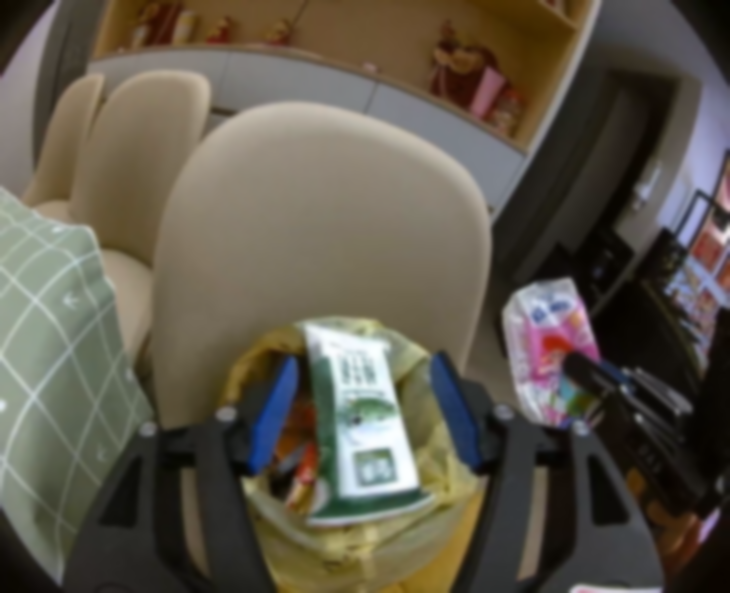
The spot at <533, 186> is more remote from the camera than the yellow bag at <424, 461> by 164.9 centimeters.
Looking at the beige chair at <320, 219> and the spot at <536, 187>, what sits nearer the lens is the beige chair at <320, 219>.
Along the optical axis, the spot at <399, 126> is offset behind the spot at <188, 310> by 39.7 centimeters.
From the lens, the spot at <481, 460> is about 6.2 centimeters away.
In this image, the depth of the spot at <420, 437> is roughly 23.5 centimeters.
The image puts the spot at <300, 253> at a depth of 23.0 centimeters.
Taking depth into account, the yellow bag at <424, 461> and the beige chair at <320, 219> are 22.2 centimeters apart.
